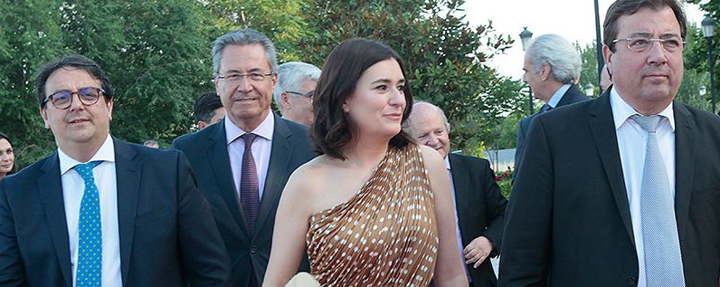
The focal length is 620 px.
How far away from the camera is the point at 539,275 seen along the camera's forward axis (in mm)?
2673

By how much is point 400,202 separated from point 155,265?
47.5 inches

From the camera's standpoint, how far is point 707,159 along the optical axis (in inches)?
103

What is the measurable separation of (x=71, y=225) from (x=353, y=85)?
1.51 m

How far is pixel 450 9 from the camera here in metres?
8.63

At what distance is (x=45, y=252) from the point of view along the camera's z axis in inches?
113

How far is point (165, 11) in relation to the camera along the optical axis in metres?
27.2

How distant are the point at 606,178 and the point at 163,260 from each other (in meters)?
2.06

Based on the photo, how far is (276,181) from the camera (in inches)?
141

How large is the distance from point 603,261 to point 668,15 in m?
1.10

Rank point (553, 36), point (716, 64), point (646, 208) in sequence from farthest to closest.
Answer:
point (716, 64) > point (553, 36) > point (646, 208)

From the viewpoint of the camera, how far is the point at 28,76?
23.6 m

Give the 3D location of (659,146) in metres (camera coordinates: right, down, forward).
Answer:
(1.32, 0.01, 2.69)

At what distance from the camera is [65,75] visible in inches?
122

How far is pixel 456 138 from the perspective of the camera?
8.89 metres

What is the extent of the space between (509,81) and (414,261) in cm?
651

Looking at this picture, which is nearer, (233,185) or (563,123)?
(563,123)

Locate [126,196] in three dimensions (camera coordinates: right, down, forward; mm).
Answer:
(-1120, 256, 2982)

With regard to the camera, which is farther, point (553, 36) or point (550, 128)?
point (553, 36)

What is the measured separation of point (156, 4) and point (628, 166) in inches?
1061

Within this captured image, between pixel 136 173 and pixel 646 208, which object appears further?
pixel 136 173

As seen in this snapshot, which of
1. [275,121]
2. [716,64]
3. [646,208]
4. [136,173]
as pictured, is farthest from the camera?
[716,64]

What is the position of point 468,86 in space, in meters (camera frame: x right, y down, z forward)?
(1.47, -0.77, 8.32)
